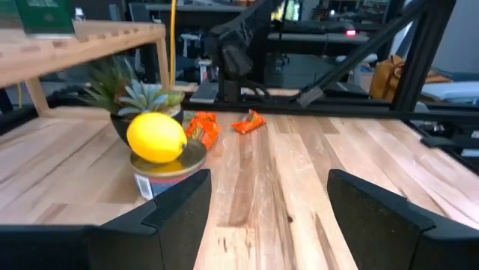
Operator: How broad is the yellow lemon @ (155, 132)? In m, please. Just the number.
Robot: 0.062
